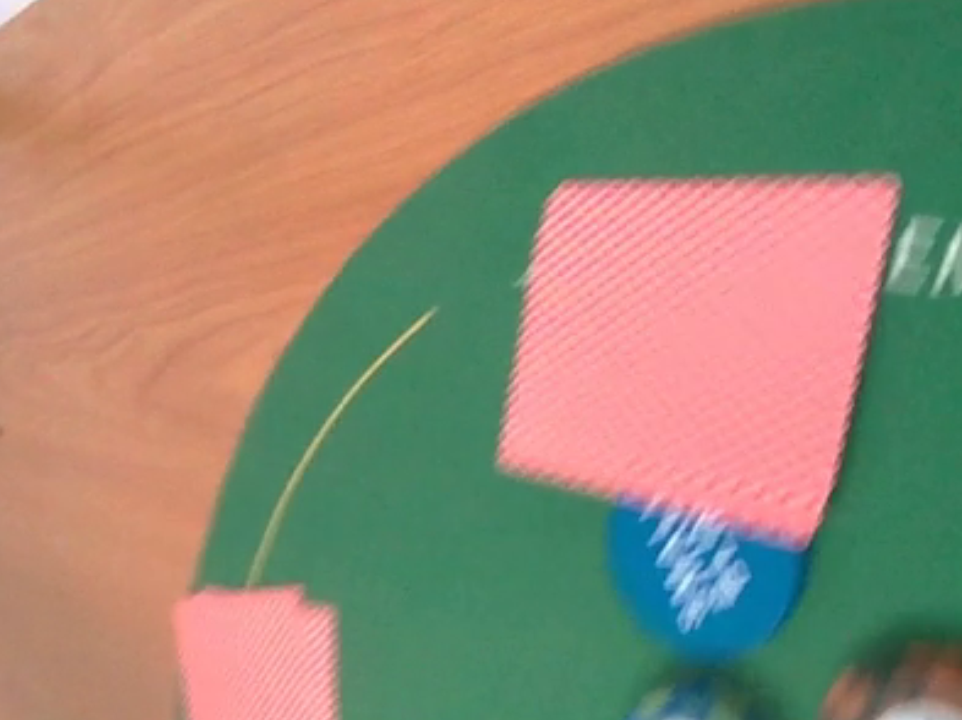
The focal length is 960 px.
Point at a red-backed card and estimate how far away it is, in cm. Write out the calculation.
Position in the image: (696, 319)
Endpoints: (655, 501), (725, 180)
Apparent size = √((725 − 655)² + (501 − 180)²) = 329 px
Actual size ≈ 7.1 cm
Distance = focal length × actual size / apparent size = 960 × 7.1 / 329 = 20.7 cm
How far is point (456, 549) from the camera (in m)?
0.269
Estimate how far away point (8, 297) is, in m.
0.540
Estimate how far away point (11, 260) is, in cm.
53.9
